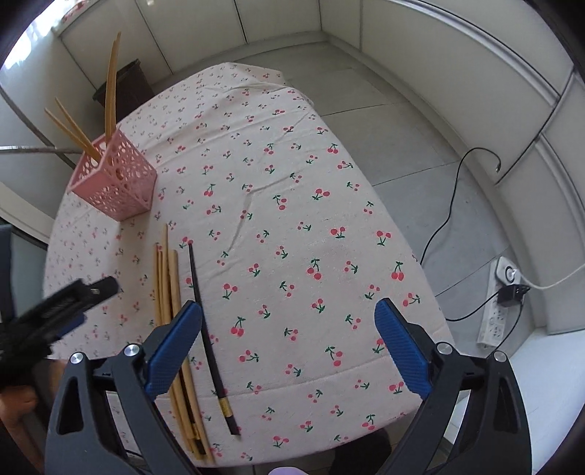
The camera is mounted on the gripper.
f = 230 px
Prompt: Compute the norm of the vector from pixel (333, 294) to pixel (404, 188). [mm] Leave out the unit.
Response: 442

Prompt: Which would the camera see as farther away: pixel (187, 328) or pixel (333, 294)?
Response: pixel (333, 294)

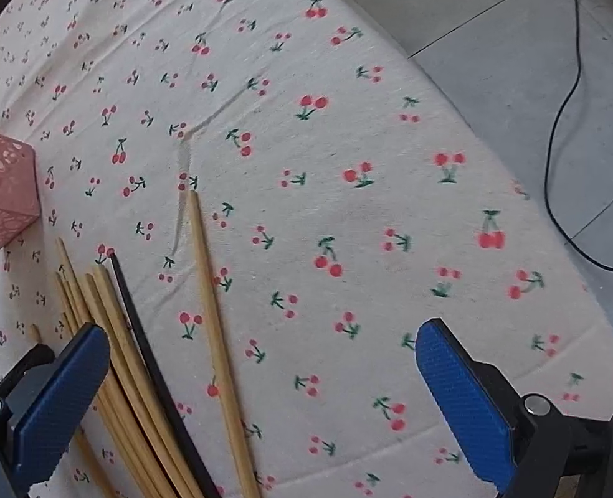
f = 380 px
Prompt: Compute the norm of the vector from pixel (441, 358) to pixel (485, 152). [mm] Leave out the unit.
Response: 108

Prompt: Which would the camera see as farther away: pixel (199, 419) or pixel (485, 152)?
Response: pixel (199, 419)

